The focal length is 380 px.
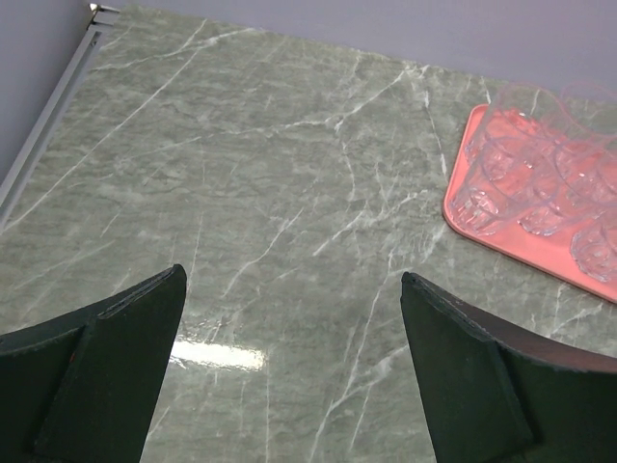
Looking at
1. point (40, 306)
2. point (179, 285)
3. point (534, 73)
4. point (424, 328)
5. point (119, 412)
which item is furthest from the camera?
point (534, 73)

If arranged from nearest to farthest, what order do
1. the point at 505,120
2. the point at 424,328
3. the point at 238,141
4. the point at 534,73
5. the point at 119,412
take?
the point at 119,412, the point at 424,328, the point at 238,141, the point at 505,120, the point at 534,73

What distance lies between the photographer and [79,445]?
83 mm

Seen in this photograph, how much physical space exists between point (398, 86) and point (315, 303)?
34.0 centimetres

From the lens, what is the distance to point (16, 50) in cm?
41.8

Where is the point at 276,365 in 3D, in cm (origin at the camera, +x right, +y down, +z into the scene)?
(-2.9, 12.2, 35.0)

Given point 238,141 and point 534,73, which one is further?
point 534,73

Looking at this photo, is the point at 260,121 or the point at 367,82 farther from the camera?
the point at 367,82

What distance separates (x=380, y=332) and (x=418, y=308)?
10.41 inches

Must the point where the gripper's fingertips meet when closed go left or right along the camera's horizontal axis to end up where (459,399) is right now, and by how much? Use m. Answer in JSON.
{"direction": "right", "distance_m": 0.043}

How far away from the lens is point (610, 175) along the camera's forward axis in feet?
1.680

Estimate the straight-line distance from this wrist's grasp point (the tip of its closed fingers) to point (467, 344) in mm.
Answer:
76

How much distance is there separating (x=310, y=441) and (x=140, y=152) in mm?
349

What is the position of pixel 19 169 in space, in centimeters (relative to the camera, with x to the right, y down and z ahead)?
(-32.0, -7.2, 41.5)

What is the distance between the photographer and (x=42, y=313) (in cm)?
34.0

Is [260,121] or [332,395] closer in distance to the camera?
[332,395]

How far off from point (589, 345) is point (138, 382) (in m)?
0.465

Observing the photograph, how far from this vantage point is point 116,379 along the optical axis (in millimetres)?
98

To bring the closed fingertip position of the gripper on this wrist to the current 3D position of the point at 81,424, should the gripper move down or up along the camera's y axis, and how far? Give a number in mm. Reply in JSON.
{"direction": "down", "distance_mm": 25}

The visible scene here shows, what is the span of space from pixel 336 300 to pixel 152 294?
0.923 ft

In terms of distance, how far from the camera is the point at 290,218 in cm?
41.8

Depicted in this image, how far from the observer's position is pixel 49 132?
434 mm

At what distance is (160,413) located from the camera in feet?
1.050

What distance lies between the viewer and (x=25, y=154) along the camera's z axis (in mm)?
424

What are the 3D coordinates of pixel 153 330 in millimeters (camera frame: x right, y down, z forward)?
(-49, 31, 120)

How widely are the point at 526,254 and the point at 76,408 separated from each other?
0.470 meters

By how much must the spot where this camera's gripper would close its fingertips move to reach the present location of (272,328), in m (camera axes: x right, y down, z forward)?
(-0.028, 0.073, 0.215)
